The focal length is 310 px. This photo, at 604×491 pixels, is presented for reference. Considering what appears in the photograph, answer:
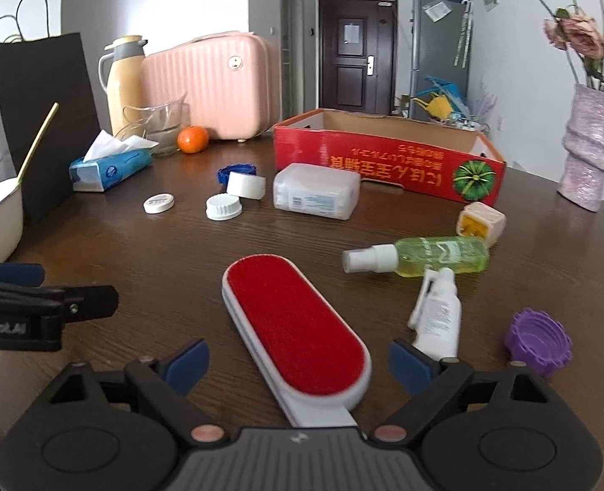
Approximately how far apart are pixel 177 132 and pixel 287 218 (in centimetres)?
40.7

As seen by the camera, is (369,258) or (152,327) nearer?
(152,327)

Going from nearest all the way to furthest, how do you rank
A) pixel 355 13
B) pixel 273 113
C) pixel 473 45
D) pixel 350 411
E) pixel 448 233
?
pixel 350 411
pixel 448 233
pixel 273 113
pixel 473 45
pixel 355 13

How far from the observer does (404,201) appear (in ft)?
1.221

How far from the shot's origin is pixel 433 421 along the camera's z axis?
0.190 ft

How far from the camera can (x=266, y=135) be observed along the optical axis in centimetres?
66.5

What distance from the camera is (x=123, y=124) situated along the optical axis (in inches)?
25.59

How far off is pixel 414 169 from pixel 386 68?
4.458 m

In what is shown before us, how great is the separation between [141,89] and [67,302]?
0.712m

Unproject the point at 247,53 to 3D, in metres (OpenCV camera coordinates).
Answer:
(-0.102, -0.368, 0.507)

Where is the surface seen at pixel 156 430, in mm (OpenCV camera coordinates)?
(-30, 37, 50)

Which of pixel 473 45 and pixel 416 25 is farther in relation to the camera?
pixel 416 25

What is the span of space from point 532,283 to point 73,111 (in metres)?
0.730

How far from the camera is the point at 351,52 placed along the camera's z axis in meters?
3.924

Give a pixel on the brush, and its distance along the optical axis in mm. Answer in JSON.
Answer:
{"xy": [297, 323], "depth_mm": 168}

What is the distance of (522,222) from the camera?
339mm

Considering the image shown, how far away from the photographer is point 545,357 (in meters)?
0.144

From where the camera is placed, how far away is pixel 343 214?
0.315m
